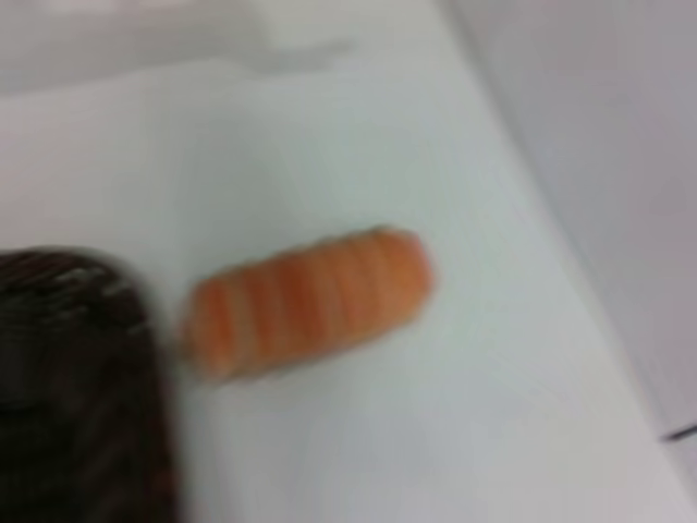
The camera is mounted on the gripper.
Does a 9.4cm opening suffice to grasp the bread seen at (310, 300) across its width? Yes.
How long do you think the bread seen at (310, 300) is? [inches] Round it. 6in.
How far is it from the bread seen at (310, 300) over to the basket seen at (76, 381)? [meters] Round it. 0.13m.
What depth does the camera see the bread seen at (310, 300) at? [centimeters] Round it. 35cm.
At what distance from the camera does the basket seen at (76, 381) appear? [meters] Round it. 0.35m.
